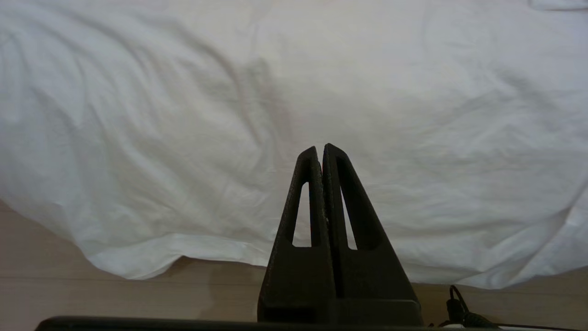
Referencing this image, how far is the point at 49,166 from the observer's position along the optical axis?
45.9cm

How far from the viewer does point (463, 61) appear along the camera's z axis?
0.376 m

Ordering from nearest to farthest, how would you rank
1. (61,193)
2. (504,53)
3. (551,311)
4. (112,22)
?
(504,53)
(112,22)
(61,193)
(551,311)

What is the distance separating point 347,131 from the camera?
388mm

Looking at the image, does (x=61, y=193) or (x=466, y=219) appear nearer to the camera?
(x=466, y=219)

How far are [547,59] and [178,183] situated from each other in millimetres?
520

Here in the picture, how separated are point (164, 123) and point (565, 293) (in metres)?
0.994

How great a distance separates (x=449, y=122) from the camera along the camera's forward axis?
37.8 centimetres

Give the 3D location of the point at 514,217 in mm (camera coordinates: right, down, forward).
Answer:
(296, 66, 400)

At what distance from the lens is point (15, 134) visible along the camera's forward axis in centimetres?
44.0

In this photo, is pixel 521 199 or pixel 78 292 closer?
pixel 521 199

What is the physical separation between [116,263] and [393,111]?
0.563 m

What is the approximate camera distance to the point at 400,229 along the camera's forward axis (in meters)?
0.438

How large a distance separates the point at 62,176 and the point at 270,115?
34.7 centimetres

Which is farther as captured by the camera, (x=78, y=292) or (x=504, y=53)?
(x=78, y=292)

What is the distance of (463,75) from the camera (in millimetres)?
372

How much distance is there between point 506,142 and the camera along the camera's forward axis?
1.249 feet

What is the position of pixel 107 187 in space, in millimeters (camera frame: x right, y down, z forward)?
(-300, 31, 480)

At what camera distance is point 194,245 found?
1.770 feet

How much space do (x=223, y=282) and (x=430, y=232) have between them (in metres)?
0.555

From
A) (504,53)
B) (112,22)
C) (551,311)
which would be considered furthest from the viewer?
(551,311)

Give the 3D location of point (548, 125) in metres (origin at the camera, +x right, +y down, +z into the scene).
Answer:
(0.314, -0.053, 0.369)
